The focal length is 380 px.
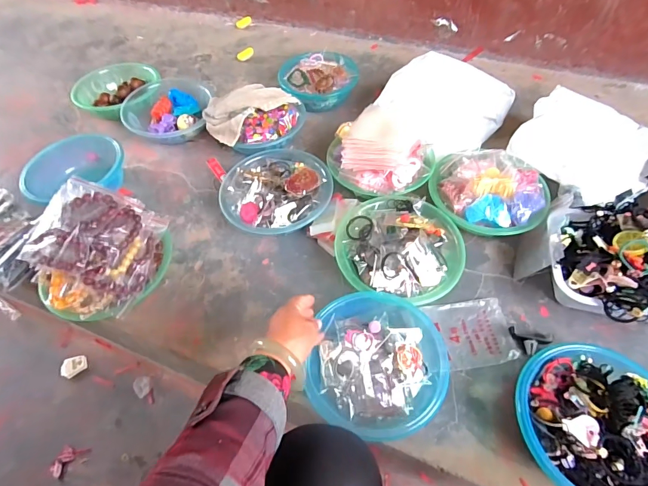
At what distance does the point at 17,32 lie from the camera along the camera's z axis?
1.430 m

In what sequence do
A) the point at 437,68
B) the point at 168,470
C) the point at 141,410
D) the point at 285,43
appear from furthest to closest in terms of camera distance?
the point at 285,43
the point at 437,68
the point at 141,410
the point at 168,470

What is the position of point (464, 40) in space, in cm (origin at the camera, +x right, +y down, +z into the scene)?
(45.6, -65.3, 122.0)

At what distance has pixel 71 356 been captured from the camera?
0.898 metres

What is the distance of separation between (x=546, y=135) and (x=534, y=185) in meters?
0.200

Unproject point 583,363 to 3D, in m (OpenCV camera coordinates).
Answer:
(0.405, 0.188, 0.598)

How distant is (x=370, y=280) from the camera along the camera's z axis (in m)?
0.699

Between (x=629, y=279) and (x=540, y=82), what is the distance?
0.803 meters

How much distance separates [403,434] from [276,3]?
1.412m

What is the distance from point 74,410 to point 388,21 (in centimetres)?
139.7

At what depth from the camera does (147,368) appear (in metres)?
0.870

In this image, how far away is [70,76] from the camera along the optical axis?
4.109 ft

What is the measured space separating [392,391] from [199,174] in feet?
2.201

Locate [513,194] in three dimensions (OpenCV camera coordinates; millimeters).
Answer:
(371, -95, 743)

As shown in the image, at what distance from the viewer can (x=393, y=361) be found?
0.614 m

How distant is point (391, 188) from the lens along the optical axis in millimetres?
799

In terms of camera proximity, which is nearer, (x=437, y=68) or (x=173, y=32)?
(x=437, y=68)

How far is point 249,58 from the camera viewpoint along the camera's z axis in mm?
1279

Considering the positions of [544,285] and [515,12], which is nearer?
[544,285]

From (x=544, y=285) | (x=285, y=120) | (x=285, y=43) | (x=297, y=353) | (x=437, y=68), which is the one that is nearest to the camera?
(x=297, y=353)

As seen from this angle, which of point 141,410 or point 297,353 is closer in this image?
point 297,353

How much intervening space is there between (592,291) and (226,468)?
24.94 inches

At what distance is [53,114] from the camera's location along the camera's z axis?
1132 mm
